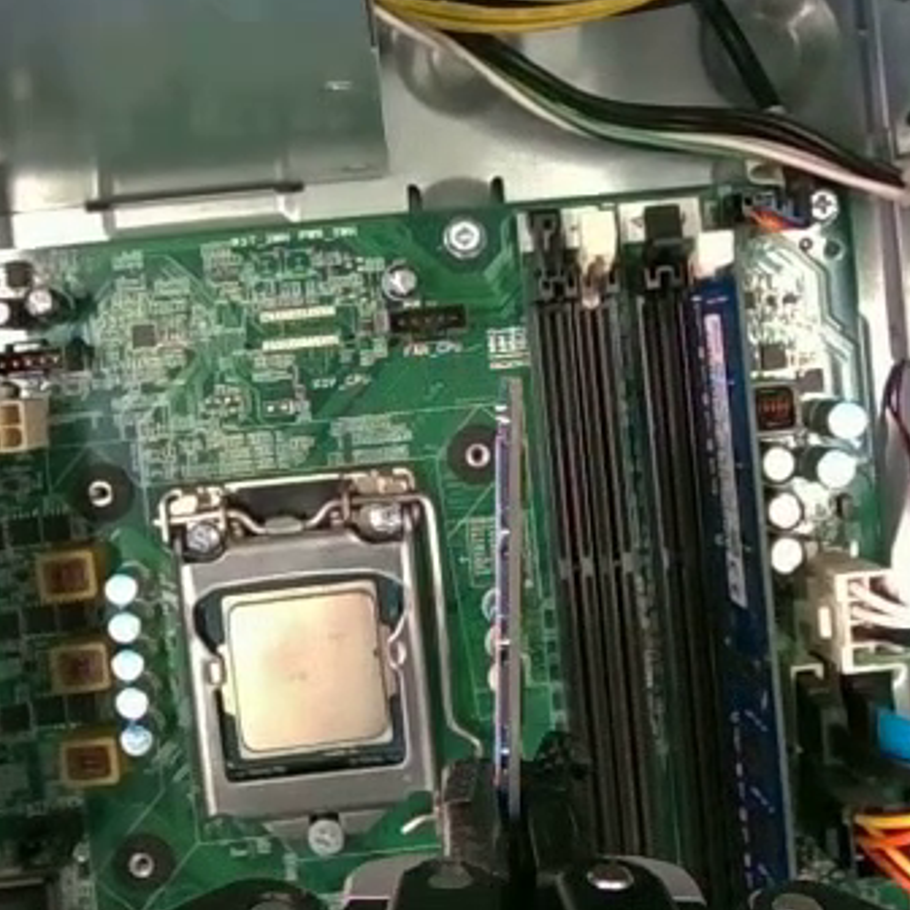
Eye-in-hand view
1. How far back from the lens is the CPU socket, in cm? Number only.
21.0
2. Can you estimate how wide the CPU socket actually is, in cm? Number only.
4.4
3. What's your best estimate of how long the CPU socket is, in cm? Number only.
6.7
